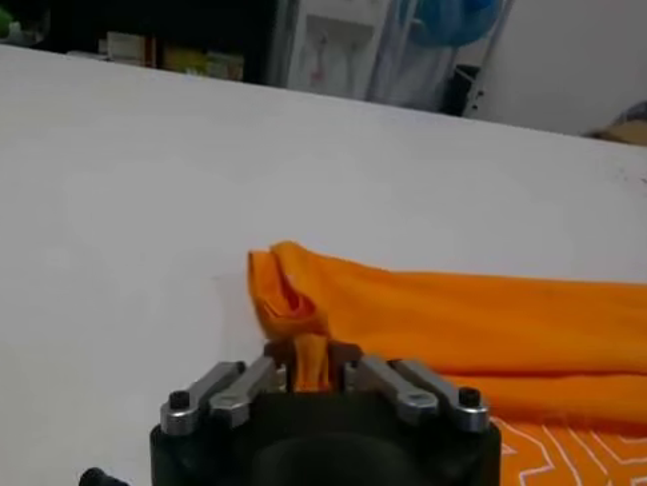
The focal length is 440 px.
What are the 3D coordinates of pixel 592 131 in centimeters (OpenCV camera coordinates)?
(132.8, -55.0, 226.6)

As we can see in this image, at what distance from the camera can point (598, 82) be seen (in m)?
2.128

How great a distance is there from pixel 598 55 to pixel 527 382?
7.562 feet

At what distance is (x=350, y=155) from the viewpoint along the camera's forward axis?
0.459 meters

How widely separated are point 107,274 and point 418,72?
1985mm

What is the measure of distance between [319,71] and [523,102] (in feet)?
3.649

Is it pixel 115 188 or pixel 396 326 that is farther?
pixel 115 188

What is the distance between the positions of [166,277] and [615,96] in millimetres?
2533

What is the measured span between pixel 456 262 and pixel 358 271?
0.317 feet

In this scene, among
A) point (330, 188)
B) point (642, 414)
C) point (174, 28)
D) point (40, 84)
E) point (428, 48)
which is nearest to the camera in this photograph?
point (642, 414)

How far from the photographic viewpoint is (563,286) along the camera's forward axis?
31.3 cm

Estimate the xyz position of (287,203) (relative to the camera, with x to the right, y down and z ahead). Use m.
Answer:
(-0.029, -0.031, 0.350)

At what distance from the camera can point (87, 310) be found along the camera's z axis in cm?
21.7

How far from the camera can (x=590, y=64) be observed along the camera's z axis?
6.813 feet

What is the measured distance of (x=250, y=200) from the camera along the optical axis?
342mm

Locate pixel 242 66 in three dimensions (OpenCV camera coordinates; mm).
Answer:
(-328, -707, 1739)

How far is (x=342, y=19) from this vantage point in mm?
1462

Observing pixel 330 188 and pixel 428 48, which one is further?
pixel 428 48

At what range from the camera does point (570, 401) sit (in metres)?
0.251

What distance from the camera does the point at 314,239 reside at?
0.316 m

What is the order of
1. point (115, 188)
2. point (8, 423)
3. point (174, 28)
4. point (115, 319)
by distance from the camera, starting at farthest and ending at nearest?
point (174, 28)
point (115, 188)
point (115, 319)
point (8, 423)

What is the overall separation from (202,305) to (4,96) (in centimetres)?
34.6

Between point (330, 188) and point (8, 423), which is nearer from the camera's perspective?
point (8, 423)
